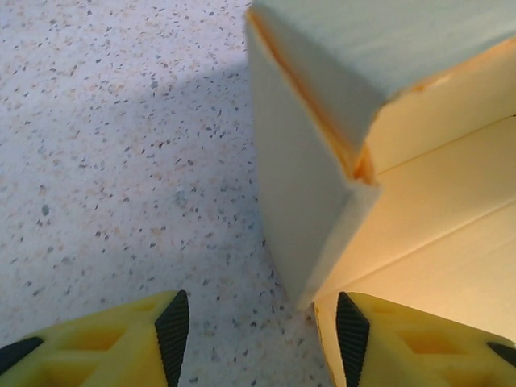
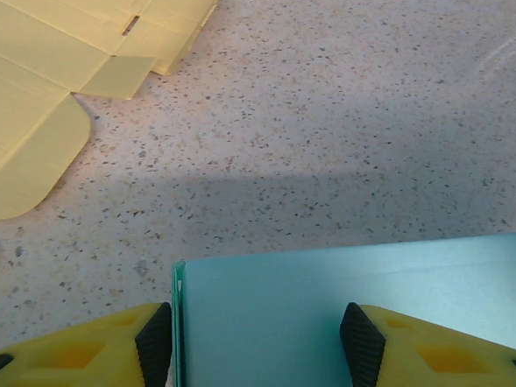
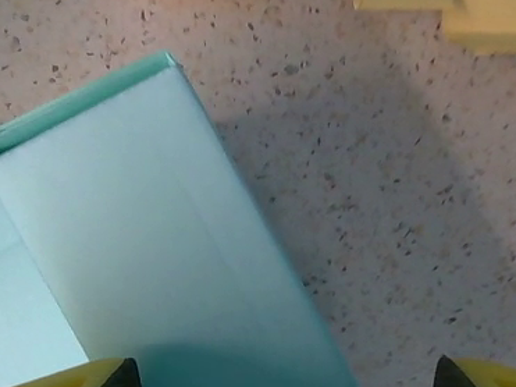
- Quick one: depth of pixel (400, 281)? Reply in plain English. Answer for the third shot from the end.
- 13.0 centimetres.
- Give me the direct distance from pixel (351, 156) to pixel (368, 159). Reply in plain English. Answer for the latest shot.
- Straight line: 0.7 centimetres.
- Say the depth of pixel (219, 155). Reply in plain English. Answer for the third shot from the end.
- Close to 15.8 centimetres.
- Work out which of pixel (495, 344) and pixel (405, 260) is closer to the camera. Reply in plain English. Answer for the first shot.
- It's pixel (495, 344).
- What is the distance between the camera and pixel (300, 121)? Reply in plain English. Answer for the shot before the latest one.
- Pixel (300, 121) sits about 24.9 centimetres away.
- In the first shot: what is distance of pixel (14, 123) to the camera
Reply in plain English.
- Its depth is about 16.5 centimetres.
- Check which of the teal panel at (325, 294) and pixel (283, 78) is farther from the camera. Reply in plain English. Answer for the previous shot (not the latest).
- Pixel (283, 78).
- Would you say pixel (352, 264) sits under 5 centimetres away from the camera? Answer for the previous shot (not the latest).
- No.
